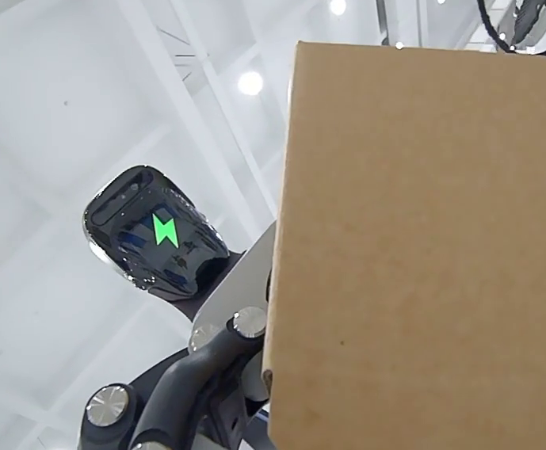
Taking depth into account, point (72,70) and point (302,13) are 2.56m apart.
The estimated depth of point (83,288) from the camera is 4.22m.
Point (301,1) lies at roughly 4.32m from the camera.
The distance from point (187,1) to point (301,1) is 1.38m.
Point (187,1) sits 3.72m from the camera.
The camera sees point (72,70) at a depth of 3.51m.
Looking at point (291,201) and point (302,13), what sits nearer the lens is point (291,201).
